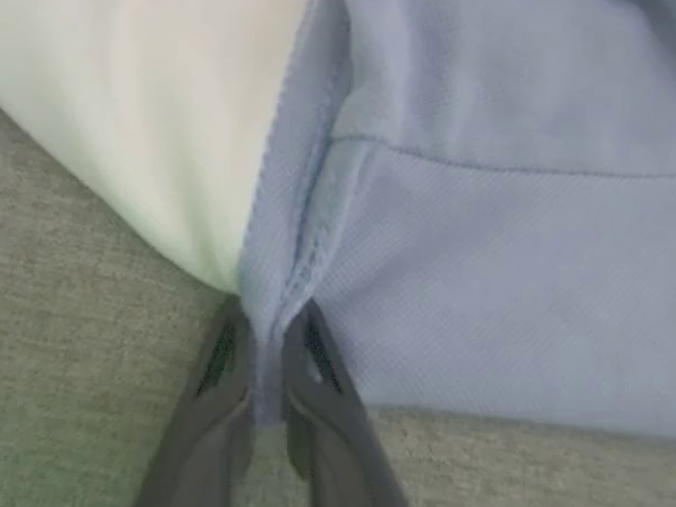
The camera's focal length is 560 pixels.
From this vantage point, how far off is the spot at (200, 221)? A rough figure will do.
Approx. 4 inches.
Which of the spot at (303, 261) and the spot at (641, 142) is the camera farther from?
The spot at (641, 142).
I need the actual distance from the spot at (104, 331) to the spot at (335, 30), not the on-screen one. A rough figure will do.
Approx. 3 inches.
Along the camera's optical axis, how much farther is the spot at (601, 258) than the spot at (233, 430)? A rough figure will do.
Approx. 2 inches.
